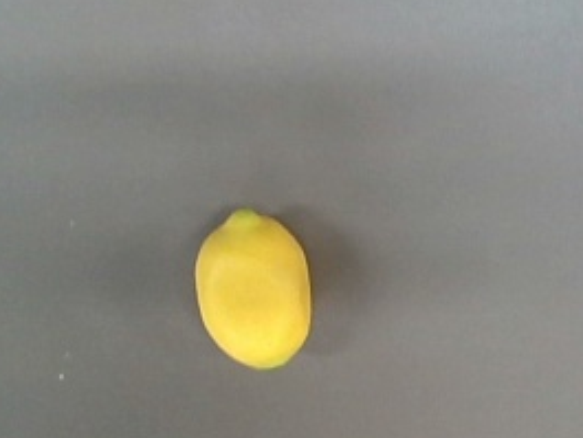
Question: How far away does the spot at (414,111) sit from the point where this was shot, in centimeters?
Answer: ~48.6 cm.

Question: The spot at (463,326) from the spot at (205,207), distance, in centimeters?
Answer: ~16.9 cm.

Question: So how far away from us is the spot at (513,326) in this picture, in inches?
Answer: ~19.9 in.

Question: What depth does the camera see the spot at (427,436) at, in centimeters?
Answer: ~53.0 cm.

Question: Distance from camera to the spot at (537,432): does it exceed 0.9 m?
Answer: No.

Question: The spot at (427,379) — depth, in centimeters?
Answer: ~52.1 cm.

